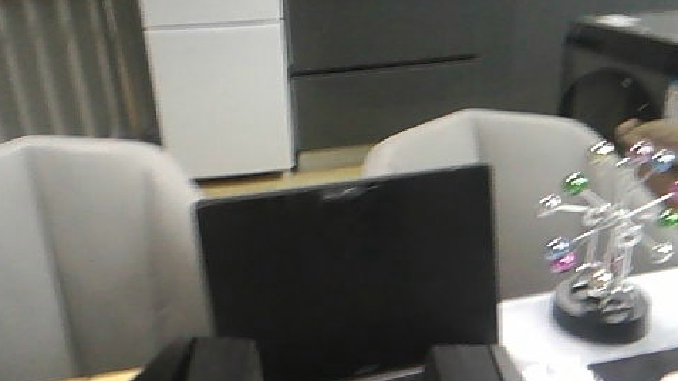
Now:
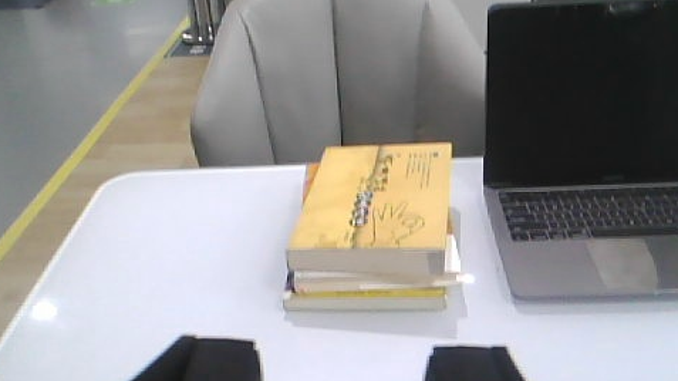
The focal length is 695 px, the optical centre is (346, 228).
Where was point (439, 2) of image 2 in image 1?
[164, 168]
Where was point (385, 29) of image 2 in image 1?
[104, 203]
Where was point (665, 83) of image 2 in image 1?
[401, 263]
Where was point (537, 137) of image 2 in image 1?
[276, 339]
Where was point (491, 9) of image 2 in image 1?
[198, 205]
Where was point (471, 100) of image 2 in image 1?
hidden
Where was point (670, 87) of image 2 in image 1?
[406, 267]
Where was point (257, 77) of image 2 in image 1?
out of view
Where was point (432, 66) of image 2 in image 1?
[164, 240]
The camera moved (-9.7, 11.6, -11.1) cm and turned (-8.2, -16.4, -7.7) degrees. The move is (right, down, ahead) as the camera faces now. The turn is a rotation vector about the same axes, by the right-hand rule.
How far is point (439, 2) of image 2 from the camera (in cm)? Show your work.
Same point in image 1: (164, 168)
Lens distortion: small
With the camera's turn undone = (164, 168) rotated by (8.2, 16.4, 7.7) degrees = (381, 58)
Shift in x = 381 - 439 = -58 px
Pixels from centre = 381 - 346 = 35 px
Depth = (focal length * move right - pixels from centre * move ahead) / shift = (695 * (-9.7) - 35 * (-11.1)) / (-58) = (-6741.5 - (-388.5)) / (-58) = -6353 / (-58) = 109.5 cm
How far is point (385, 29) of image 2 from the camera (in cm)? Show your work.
Same point in image 1: (104, 203)
Lens distortion: small
With the camera's turn undone = (104, 203) rotated by (8.2, 16.4, 7.7) degrees = (321, 88)
Shift in x = 321 - 385 = -64 px
Pixels from centre = 321 - 346 = -25 px
Depth = (focal length * move right - pixels from centre * move ahead) / shift = (695 * (-9.7) - (-25) * (-11.1)) / (-64) = (-6741.5 - 277.5) / (-64) = -7019 / (-64) = 109.7 cm
